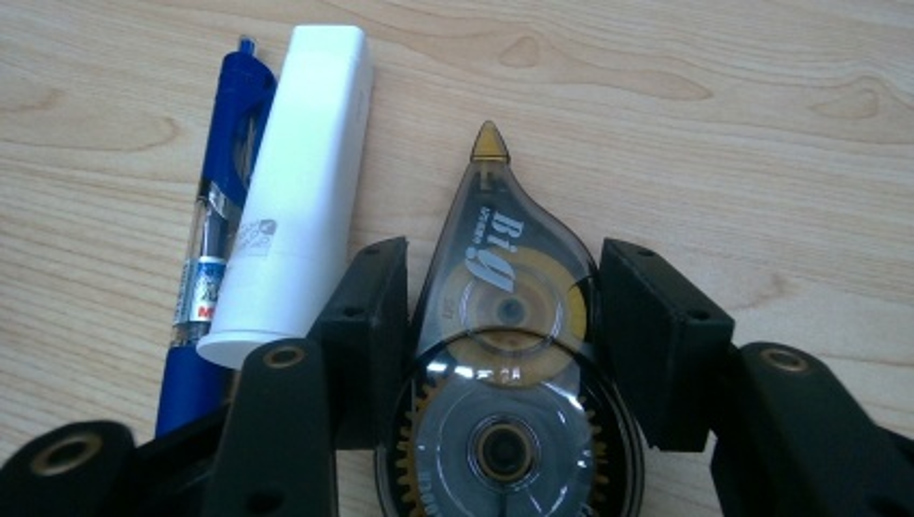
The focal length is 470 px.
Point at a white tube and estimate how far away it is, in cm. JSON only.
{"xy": [287, 261], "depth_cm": 9.0}
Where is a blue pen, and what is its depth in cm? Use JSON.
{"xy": [195, 380], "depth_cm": 9.5}
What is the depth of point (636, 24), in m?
0.15
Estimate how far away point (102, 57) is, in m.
0.15
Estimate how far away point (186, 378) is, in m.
0.10
